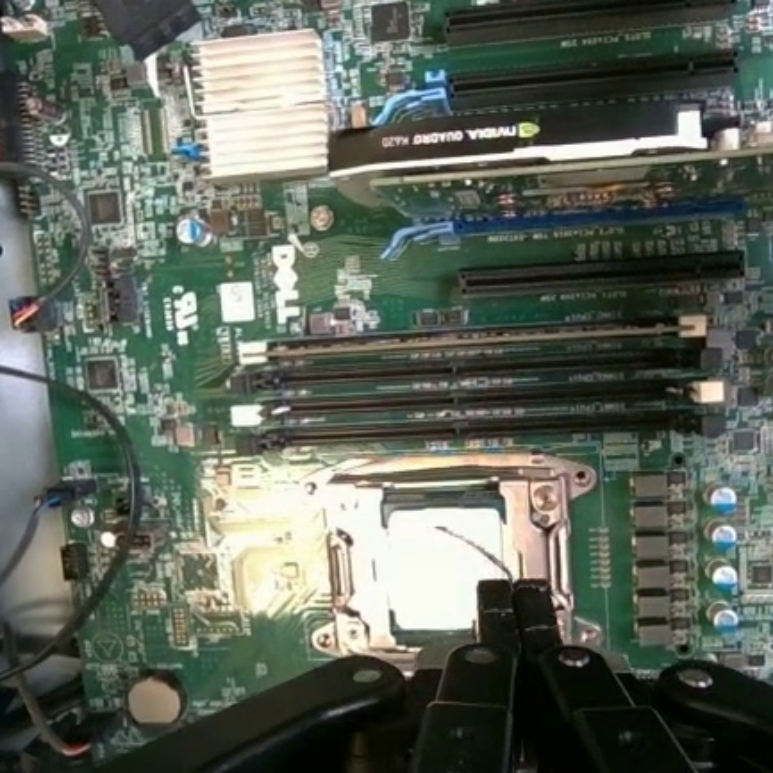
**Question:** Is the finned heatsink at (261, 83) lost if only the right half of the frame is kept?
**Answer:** yes

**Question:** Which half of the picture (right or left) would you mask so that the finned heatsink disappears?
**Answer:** left

